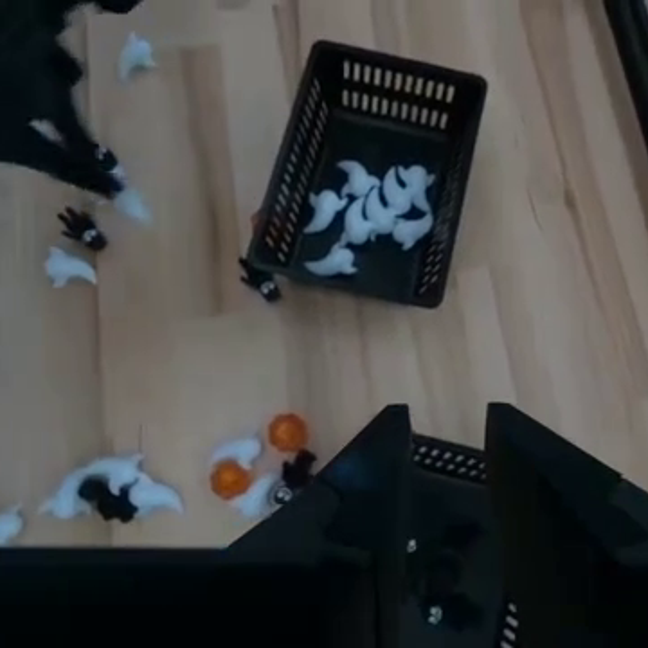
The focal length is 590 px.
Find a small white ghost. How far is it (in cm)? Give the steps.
Position in the image: (65, 267)
Edge pixels: (45, 267), (92, 267)
Size in pixels = 92 - 45 = 47 px
Actual size ≈ 3.0 cm
Distance from the camera = focal length · actual size / size in pixels = 590 · 3.0 / 47 = 37.7 cm
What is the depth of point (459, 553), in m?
0.343
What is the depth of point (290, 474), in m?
0.347
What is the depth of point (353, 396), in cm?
36.9
